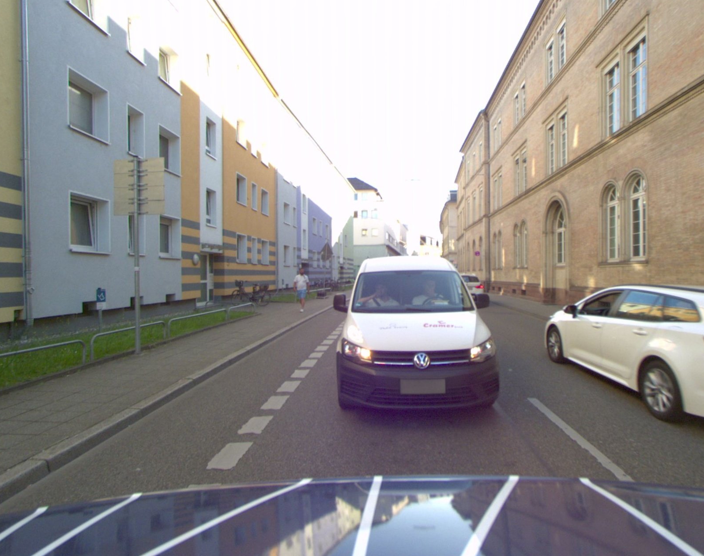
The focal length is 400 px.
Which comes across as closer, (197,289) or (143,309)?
(143,309)

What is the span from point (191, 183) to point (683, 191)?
14853 millimetres

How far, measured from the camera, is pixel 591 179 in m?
14.1

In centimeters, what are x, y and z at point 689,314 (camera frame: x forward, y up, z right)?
(391, -37, 349)

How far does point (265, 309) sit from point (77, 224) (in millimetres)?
7859

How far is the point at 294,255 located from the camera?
1092 inches

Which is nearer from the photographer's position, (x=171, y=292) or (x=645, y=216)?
(x=645, y=216)

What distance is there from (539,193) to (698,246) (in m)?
11.3

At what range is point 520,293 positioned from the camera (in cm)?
2258

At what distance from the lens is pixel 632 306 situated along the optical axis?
16.1 feet

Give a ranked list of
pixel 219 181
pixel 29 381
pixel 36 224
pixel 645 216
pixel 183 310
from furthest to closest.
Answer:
pixel 219 181
pixel 183 310
pixel 645 216
pixel 36 224
pixel 29 381

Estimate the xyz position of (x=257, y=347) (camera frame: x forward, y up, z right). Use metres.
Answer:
(9.05, -1.53, -2.05)

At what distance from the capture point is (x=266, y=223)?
22.7m

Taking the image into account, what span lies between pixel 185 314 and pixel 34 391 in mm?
8894

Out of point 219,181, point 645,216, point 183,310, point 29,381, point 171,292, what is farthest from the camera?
point 219,181

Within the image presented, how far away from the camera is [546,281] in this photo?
1871cm

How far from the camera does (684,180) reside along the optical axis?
932 centimetres

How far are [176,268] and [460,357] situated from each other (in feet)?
39.3

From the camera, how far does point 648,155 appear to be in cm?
1077

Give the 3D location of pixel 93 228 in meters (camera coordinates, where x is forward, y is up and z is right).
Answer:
(10.56, 1.25, -6.43)

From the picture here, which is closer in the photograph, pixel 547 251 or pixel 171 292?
pixel 171 292

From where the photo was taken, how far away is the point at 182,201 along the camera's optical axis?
46.1 feet

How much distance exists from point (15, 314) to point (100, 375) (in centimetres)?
304
